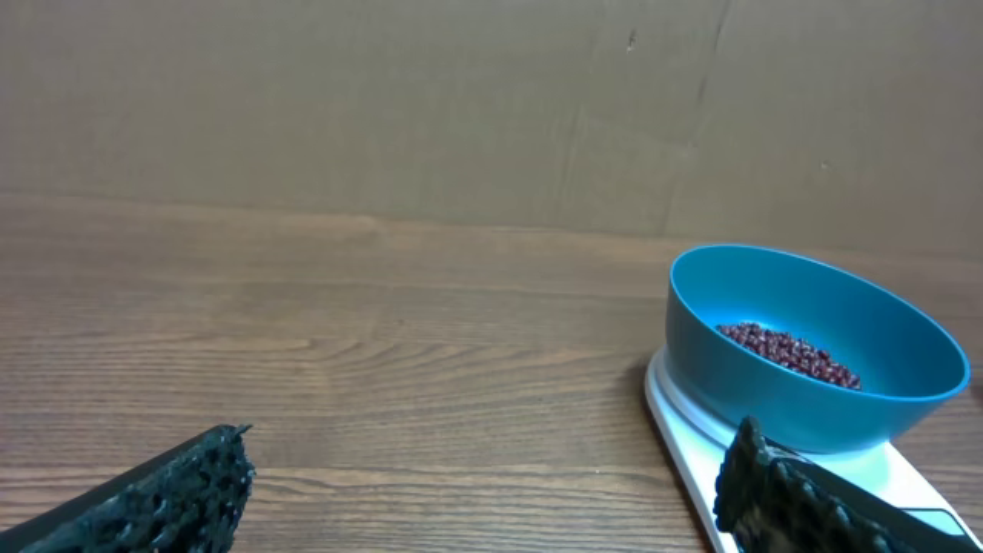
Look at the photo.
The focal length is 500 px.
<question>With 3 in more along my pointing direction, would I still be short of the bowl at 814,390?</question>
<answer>yep</answer>
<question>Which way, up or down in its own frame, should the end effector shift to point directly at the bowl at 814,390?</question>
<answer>down</answer>
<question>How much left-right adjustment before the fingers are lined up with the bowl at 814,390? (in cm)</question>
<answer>right by 16.2</answer>
